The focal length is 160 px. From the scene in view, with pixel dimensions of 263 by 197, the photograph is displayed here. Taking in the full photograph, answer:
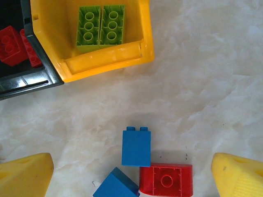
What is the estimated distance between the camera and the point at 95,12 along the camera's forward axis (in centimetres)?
23.2

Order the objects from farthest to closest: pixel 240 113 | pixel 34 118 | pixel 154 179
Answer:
pixel 34 118
pixel 240 113
pixel 154 179

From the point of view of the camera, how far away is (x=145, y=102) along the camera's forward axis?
22.2 cm

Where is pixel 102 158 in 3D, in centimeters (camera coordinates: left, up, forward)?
(3.9, -7.6, 21.2)

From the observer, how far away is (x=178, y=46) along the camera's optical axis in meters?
0.232

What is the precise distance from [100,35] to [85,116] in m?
0.111

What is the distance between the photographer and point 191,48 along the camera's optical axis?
0.230 m

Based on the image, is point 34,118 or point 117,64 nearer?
point 117,64

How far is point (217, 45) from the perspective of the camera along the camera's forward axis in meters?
0.227

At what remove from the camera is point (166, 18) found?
243 mm

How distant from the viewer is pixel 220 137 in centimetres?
20.3

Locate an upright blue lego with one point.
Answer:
[136, 147]

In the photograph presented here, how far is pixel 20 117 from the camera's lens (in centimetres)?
23.5

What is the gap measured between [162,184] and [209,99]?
0.122m

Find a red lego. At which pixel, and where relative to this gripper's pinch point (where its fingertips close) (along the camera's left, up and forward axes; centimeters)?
(166, 180), offset (-3.9, -5.6, 8.8)

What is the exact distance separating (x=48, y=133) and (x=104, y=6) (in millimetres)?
198

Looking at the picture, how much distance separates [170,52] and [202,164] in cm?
15.6

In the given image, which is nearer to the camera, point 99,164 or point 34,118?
point 99,164

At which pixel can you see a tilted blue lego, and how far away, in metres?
(117, 185), 0.174 metres

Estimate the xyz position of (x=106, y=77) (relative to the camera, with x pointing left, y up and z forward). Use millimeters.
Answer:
(37, 33, 234)
